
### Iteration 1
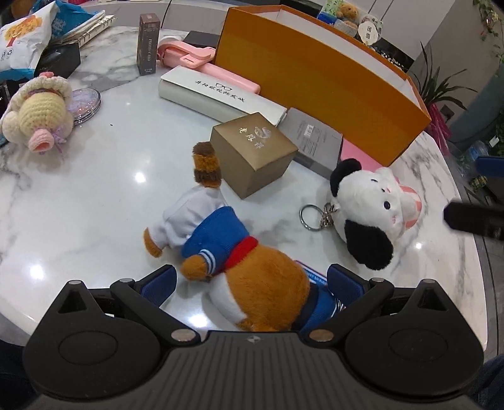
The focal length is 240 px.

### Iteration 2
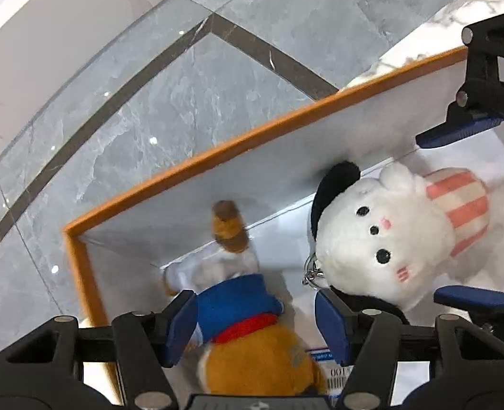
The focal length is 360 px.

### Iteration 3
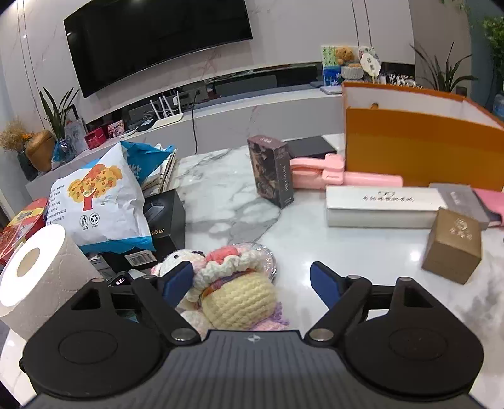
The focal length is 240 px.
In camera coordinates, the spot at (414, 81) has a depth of 115.1cm.
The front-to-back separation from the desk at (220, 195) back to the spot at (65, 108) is 99.0cm.
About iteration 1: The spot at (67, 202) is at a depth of 16.9cm.
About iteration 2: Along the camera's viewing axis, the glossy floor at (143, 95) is 85.6cm out.
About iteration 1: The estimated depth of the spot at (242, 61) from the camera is 28.6cm.
